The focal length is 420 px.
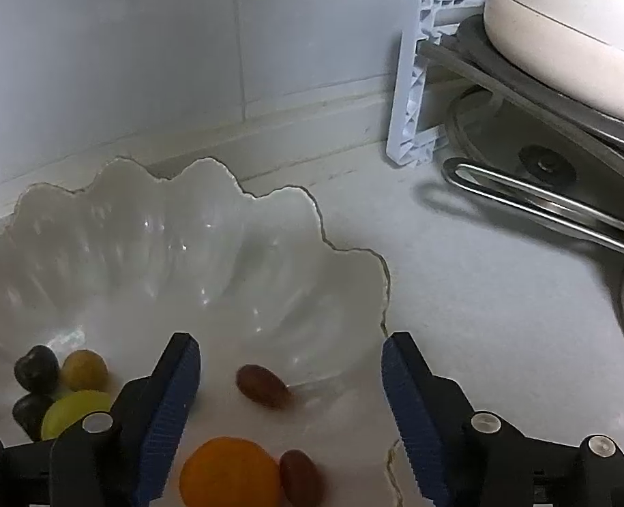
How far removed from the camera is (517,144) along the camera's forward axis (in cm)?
35.1

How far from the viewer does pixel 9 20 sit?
0.593ft

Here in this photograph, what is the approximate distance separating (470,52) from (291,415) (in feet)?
0.816

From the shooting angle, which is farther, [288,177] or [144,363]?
[288,177]

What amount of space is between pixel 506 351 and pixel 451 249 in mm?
91

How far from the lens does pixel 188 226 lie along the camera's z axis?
0.251 metres

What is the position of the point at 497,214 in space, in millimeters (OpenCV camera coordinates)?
(158, -31, 331)

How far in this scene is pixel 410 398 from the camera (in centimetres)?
9.3

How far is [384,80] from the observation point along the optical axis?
14.37 inches

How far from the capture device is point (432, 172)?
36.7 cm

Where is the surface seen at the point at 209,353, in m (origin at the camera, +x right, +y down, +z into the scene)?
(-0.058, 0.058, 0.232)

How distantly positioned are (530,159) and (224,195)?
268mm

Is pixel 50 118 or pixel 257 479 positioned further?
pixel 50 118

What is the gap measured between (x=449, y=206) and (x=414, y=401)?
0.272 meters

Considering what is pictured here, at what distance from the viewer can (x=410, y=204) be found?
1.105ft

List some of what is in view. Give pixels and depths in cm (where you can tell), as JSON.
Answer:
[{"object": "green-yellow fruit", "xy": [77, 409]}, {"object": "reddish-brown date", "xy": [262, 386], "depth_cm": 21.2}, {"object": "white pot", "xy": [590, 31], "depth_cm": 17.0}, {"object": "pale marble counter", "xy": [489, 325], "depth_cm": 26.0}, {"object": "metal rack", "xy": [596, 152], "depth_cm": 19.1}, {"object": "orange", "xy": [230, 482], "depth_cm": 15.6}]

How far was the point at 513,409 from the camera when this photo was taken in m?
0.220

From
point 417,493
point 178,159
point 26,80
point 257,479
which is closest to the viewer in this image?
point 257,479
